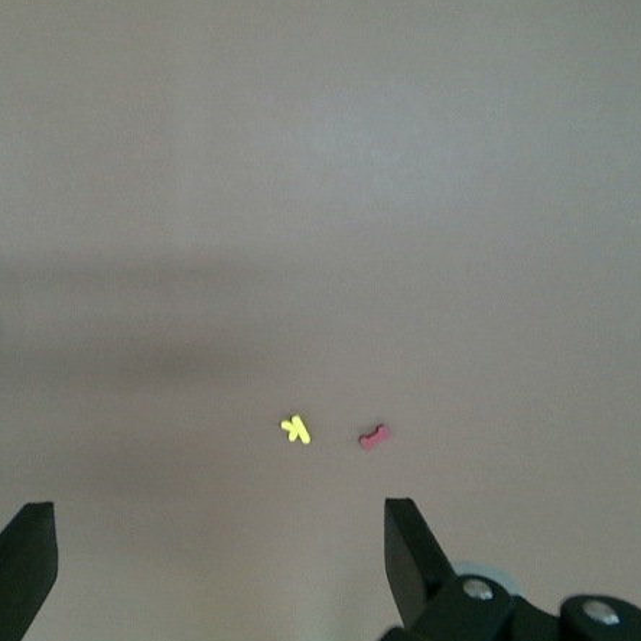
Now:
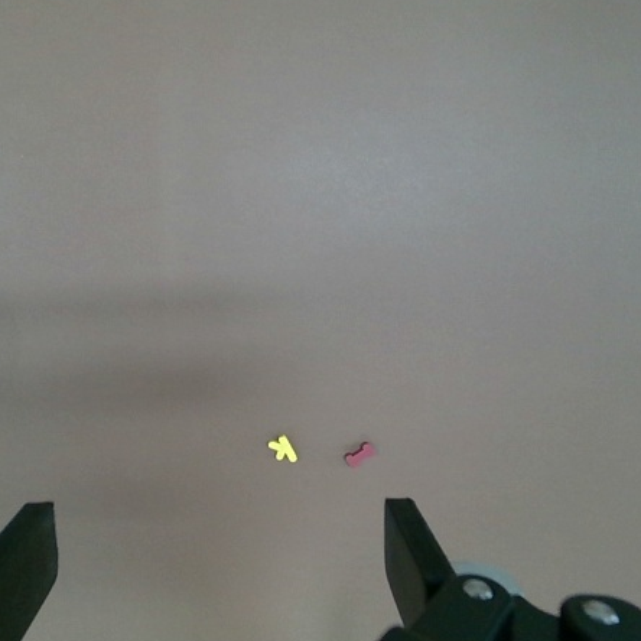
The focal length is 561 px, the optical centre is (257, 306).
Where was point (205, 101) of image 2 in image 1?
[224, 62]
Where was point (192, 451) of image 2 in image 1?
[202, 429]
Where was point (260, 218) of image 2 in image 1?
[279, 188]
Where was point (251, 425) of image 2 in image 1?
[264, 403]
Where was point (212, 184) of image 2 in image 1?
[229, 150]
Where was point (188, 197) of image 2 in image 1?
[203, 164]
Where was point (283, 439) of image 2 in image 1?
[296, 419]
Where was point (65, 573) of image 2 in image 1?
[68, 556]
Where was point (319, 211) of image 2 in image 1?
[341, 182]
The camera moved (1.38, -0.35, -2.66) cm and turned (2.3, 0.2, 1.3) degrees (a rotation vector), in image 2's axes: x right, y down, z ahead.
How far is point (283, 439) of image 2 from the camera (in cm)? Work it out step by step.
In image 1: (296, 419)
Lens distortion: small
With the camera's turn undone = (296, 419) rotated by (-2.3, -0.2, -1.3) degrees = (297, 442)
Parallax in x = 297 - 283 = 14 px
Pixels from centre = 297 - 257 = 40 px
Depth = (focal length * move right - pixels from centre * move ahead) / parallax = (561 * 1.38 - 40 * (-2.66)) / 14 = (774.18 - (-106.4)) / 14 = 880.58 / 14 = 62.9 cm
